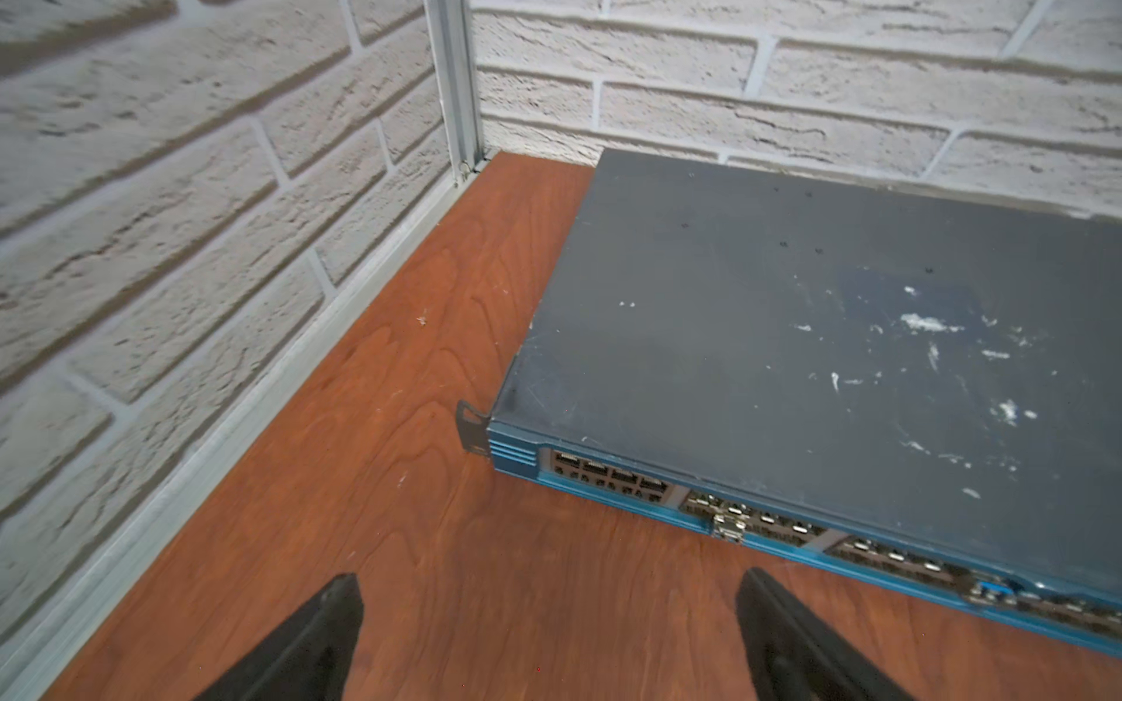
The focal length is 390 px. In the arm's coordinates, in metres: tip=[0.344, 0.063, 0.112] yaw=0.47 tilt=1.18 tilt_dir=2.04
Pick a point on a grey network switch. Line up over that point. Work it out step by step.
Grey network switch: at (820, 339)
Going straight down, the gripper lands at: (549, 647)
Offset right in the image ≈ 0.152 m
Offset up in the image ≈ 0.130 m
Image right, in the arm's axes = (cos(yaw), sin(yaw)) = (cos(0.47), sin(0.47)) = (0.892, 0.453)
Image up, in the arm's axes = (-sin(yaw), cos(yaw)) = (-0.453, 0.892)
Move = offset right * image right + offset up * image up = 0.152 * (0.892, 0.453) + 0.130 * (-0.453, 0.892) = (0.077, 0.185) m
Target = tip + move = (0.344, 0.063) + (0.077, 0.185) = (0.421, 0.248) m
Length of the move = sqrt(0.077^2 + 0.185^2) = 0.200 m
Lined up already (within 0.02 m)? 0.200 >= 0.02, so no
